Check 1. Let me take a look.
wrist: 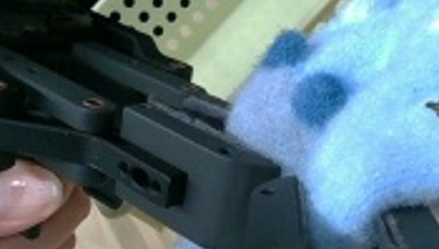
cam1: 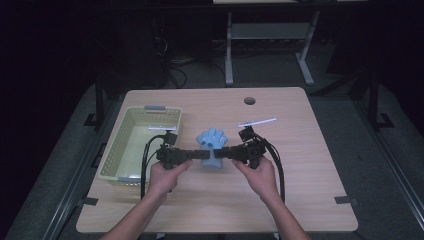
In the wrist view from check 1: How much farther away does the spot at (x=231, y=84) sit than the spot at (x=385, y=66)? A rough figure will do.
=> 304 millimeters.
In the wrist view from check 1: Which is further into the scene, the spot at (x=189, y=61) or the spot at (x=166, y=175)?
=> The spot at (x=189, y=61).
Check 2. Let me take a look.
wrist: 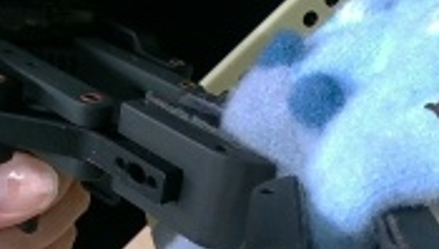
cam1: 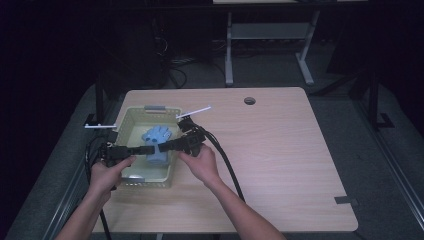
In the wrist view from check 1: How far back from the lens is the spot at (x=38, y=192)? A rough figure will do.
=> 148 millimeters.
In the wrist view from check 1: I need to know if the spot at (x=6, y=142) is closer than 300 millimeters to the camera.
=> Yes.
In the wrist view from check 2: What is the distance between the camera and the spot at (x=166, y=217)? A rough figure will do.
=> 128 millimeters.
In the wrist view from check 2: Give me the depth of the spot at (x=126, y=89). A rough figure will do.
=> 172 millimeters.
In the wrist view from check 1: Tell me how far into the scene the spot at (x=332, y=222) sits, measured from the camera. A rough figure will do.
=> 89 millimeters.
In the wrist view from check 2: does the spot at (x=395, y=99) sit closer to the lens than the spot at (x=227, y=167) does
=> Yes.
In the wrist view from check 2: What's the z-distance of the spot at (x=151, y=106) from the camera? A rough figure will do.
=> 135 millimeters.
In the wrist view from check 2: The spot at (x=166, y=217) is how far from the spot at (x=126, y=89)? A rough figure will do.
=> 56 millimeters.
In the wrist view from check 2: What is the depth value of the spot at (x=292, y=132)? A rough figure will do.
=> 105 millimeters.
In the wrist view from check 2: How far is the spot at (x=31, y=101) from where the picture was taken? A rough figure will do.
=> 140 millimeters.
